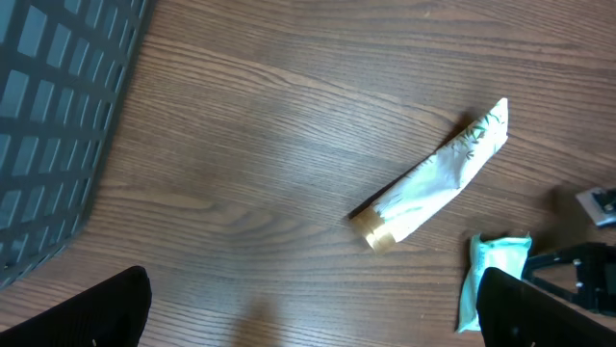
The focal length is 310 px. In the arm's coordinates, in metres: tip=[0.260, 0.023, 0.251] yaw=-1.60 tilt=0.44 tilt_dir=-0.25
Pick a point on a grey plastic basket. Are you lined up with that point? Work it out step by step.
Grey plastic basket: at (71, 40)
Where the gripper would land: (284, 198)
Gap right in the picture ≈ -0.151 m
Gap up in the picture ≈ 0.122 m
Picture right, in the arm's axes = (cos(yaw), sin(yaw)) = (cos(-1.60), sin(-1.60)) = (-0.029, -1.000)
Picture up, in the arm's axes = (-sin(yaw), cos(yaw)) = (1.000, -0.029)
Move = gap right × picture right + gap up × picture up = -0.151 × (-0.029, -1.000) + 0.122 × (1.000, -0.029) = (0.126, 0.147) m
Target = tip + move = (0.260, 0.023) + (0.126, 0.147) = (0.386, 0.170) m
Length of the move = √(0.126² + 0.147²) = 0.194 m
Lined up (within 0.02 m)? 0.194 ≥ 0.02, so no
